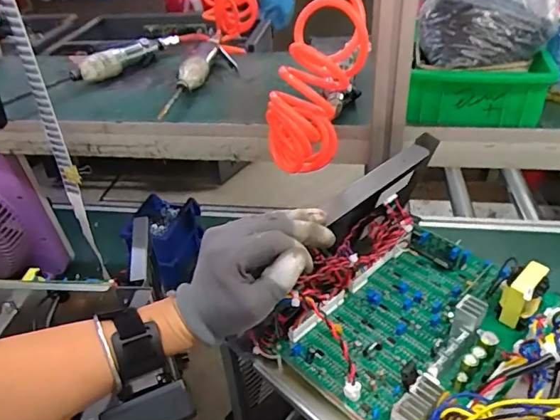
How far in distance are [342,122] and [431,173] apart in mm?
1232

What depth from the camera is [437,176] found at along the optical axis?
6.013 ft

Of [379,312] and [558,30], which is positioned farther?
[558,30]

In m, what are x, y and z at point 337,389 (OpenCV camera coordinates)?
(0.050, 0.157, 0.422)

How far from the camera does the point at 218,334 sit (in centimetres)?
38.8

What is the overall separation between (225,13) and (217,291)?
804mm

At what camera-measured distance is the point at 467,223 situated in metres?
1.122

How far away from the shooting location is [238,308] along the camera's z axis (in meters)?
0.368

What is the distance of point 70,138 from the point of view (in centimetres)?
72.6

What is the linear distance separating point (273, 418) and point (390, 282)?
0.259m

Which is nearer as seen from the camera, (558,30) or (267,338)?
(267,338)

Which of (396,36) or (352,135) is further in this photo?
(352,135)

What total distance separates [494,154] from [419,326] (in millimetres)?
291

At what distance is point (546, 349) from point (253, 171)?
0.983m

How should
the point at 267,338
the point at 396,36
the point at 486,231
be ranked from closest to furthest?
the point at 267,338
the point at 396,36
the point at 486,231

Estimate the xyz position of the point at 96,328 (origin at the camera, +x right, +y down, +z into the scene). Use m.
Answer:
(-0.146, 0.094, 0.380)

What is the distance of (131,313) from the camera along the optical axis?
392 millimetres

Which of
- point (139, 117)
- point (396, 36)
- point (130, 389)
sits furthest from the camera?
point (139, 117)

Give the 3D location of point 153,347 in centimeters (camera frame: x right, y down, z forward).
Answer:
(-10.1, 10.9, 38.1)

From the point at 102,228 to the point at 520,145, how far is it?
0.974 metres

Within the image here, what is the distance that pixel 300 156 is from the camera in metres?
0.532

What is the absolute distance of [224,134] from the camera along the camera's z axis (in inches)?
27.14

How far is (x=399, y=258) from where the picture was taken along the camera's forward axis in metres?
0.552
